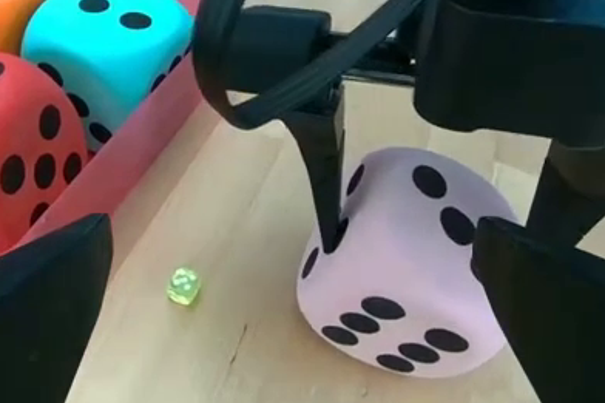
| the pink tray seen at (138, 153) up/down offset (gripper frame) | 4.3 centimeters down |
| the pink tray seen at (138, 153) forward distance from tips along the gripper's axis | 17.0 centimeters |
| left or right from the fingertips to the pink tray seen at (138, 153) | left |
